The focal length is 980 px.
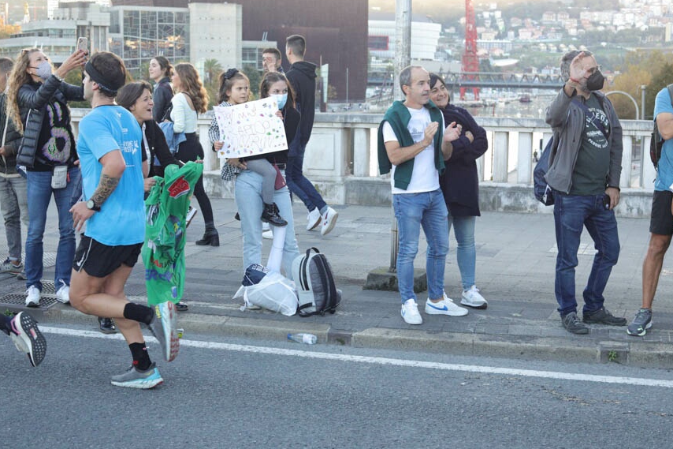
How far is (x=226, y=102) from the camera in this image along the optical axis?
805cm

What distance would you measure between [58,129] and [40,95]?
46 cm

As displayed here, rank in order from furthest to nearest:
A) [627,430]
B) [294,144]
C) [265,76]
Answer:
[294,144] > [265,76] > [627,430]

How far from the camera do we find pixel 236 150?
778 cm

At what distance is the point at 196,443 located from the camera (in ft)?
15.5

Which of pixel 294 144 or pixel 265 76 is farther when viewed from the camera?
pixel 294 144

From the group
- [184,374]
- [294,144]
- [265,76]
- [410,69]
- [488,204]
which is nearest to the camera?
[184,374]

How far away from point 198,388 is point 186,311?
1801 millimetres

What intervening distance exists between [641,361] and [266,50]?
20.3 ft

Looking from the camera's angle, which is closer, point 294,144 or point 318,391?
point 318,391

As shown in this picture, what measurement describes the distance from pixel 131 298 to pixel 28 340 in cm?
242

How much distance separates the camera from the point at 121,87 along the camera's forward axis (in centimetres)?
595

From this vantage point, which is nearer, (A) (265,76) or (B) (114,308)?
(B) (114,308)

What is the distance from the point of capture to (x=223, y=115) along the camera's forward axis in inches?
309

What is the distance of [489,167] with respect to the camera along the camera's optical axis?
1332cm

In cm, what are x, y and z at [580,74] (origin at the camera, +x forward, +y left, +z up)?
(652, -162, 99)

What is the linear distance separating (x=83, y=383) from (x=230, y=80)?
3171mm

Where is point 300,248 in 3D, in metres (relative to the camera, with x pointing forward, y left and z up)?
(10.36, 0.38, -0.26)

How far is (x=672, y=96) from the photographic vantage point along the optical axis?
6.55 meters

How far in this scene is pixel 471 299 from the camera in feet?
24.6

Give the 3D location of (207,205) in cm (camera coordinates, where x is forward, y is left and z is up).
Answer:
(1062, 140, 21)

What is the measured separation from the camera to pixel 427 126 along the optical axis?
23.2ft

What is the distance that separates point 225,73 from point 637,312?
3720mm
